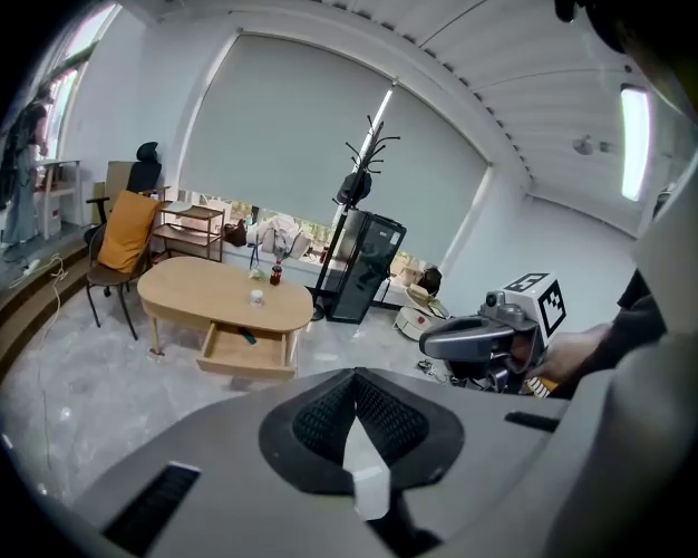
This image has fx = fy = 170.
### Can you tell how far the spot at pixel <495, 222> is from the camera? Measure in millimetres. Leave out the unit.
1999

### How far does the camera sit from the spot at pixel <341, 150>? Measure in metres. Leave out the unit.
1.452

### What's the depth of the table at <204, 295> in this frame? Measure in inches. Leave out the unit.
27.0

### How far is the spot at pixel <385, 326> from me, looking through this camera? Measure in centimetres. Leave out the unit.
190.4

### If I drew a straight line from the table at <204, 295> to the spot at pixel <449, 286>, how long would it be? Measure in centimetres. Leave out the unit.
276.9

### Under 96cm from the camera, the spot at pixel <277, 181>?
no

